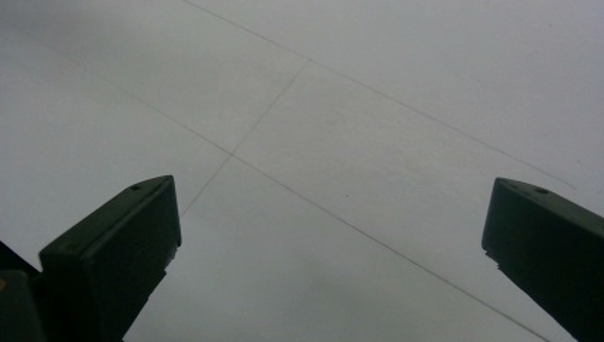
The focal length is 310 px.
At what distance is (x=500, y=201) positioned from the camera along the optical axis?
0.09 metres

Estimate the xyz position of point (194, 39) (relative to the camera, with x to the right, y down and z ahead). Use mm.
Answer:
(-80, -99, 232)

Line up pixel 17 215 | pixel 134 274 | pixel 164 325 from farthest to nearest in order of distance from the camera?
pixel 17 215
pixel 164 325
pixel 134 274

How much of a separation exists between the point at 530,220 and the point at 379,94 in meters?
0.15

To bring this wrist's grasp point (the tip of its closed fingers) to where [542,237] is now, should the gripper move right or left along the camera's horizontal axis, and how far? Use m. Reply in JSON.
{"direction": "right", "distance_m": 0.049}

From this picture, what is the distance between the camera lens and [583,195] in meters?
0.19

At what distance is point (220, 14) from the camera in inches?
9.55

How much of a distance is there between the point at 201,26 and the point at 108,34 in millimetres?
69

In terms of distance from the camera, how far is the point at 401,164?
19.2 cm

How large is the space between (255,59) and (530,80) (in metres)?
0.20

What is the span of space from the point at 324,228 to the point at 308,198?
0.065ft

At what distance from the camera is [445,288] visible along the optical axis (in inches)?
6.41

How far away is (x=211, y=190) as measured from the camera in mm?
183

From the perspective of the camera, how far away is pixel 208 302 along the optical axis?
0.516ft

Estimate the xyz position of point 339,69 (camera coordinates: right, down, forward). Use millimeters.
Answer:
(28, -73, 222)

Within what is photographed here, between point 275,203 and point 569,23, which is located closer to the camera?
point 275,203

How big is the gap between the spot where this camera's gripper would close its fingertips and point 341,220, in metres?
0.07

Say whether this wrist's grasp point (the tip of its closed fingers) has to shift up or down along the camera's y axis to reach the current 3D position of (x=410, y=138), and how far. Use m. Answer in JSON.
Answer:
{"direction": "up", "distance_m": 0.027}

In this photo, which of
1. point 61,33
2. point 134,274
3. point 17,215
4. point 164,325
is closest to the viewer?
point 134,274

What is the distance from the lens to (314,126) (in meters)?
0.20

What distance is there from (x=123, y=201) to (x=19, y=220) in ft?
0.51

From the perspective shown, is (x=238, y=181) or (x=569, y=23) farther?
(x=569, y=23)

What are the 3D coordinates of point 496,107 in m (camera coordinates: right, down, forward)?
(0.134, -0.043, 0.212)

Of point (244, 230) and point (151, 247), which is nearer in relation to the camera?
point (151, 247)

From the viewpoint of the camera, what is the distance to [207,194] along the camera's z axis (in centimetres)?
18.1

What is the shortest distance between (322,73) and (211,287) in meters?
0.16

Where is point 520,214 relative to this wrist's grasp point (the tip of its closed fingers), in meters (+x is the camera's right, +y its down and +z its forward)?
(0.048, 0.005, -0.032)
